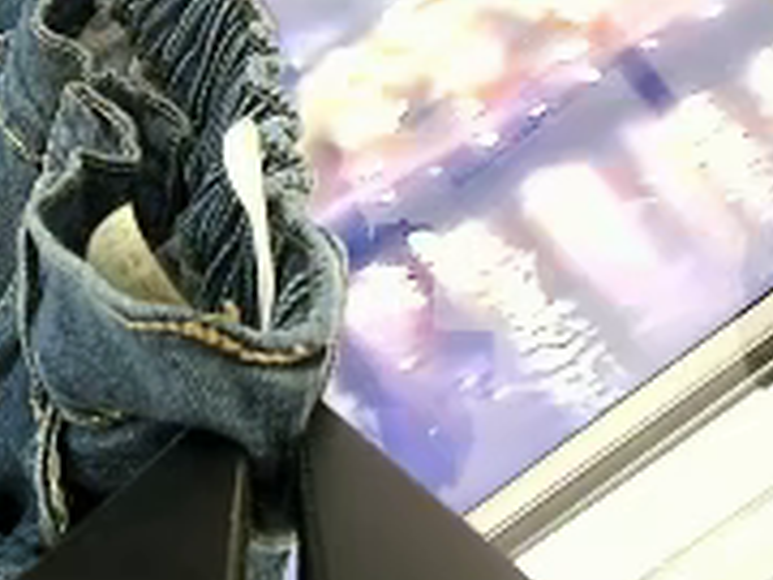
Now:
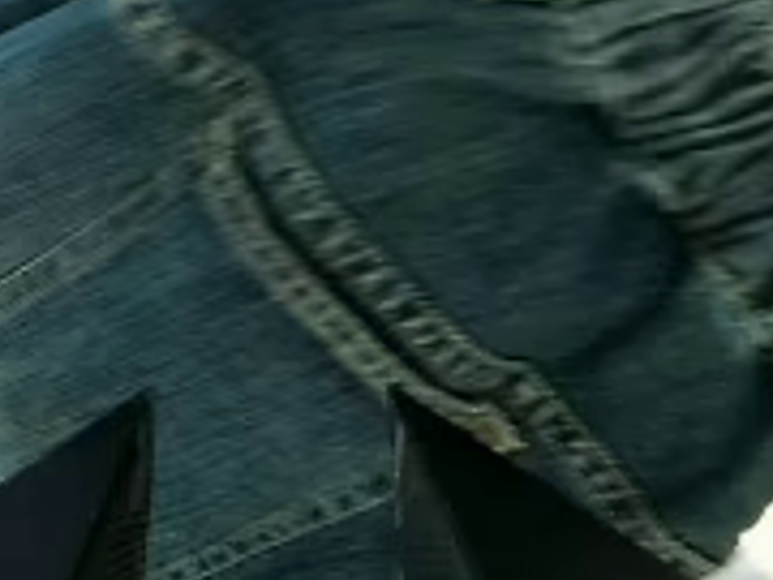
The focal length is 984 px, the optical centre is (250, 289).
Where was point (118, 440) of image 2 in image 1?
on the gripper
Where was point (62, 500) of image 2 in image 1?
on the gripper
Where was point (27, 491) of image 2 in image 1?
on the gripper
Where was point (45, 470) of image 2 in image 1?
on the gripper
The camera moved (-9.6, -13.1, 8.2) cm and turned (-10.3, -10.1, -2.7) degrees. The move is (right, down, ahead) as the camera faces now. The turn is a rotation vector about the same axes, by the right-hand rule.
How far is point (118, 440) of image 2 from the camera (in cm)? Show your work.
Match in image 1: it moves with the camera, so can't triangulate
Depth by eye ≈ 17.5 cm
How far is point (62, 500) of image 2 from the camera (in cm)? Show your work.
Match in image 1: it moves with the camera, so can't triangulate
Depth by eye ≈ 15.1 cm
